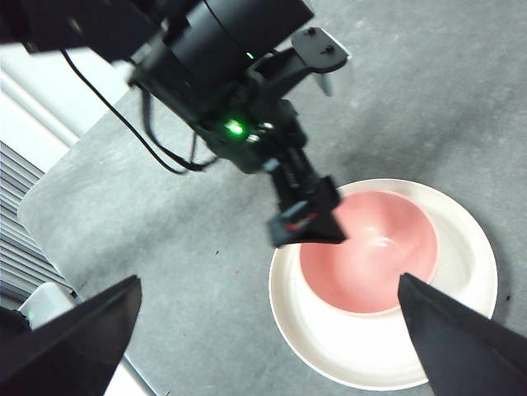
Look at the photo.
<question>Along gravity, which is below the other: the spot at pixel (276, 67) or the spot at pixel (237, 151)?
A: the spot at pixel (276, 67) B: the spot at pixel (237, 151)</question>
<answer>B</answer>
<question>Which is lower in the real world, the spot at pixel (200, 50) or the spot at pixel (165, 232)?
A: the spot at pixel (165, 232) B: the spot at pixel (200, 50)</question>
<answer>A</answer>
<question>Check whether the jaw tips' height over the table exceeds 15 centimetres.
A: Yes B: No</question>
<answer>A</answer>
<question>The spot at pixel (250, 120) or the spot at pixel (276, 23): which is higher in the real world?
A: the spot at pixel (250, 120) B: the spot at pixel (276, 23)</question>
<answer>B</answer>
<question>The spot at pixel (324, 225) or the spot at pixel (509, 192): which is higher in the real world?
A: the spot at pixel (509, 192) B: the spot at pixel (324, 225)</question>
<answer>B</answer>
